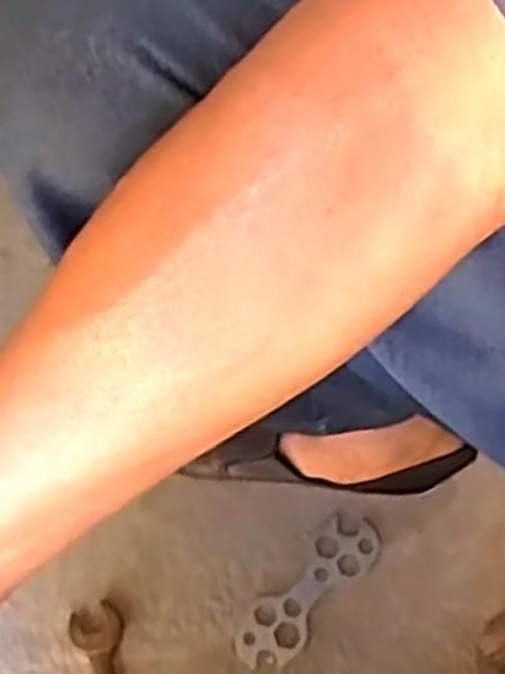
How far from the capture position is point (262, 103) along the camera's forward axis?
0.239m

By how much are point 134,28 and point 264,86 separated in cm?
5.7

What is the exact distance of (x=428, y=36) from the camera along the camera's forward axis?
0.226 meters

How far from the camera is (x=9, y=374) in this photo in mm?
282

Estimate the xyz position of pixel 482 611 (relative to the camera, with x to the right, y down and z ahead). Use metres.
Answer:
(0.159, 0.191, 0.676)

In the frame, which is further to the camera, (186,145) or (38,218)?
(38,218)

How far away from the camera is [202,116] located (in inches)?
10.08

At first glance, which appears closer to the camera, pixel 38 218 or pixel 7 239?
pixel 38 218

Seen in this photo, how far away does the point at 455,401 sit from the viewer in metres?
0.352

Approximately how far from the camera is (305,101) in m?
0.234

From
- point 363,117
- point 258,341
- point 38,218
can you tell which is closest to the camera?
point 363,117

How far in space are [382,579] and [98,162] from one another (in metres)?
0.469

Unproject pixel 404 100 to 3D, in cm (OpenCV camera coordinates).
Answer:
(3.6, -5.6, 23.2)

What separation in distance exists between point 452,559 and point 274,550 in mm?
128

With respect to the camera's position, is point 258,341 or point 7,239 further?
point 7,239

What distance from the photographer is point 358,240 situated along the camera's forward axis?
0.249 meters

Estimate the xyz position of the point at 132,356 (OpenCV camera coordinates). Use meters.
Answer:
(-0.033, 0.005, 0.265)

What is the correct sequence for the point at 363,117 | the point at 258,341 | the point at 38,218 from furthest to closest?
the point at 38,218 → the point at 258,341 → the point at 363,117

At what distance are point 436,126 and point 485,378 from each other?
0.135 m

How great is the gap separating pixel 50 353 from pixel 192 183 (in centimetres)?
6.6

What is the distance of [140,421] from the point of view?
27.8cm

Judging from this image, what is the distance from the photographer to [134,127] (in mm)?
286

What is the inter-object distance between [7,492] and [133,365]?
2.37 inches
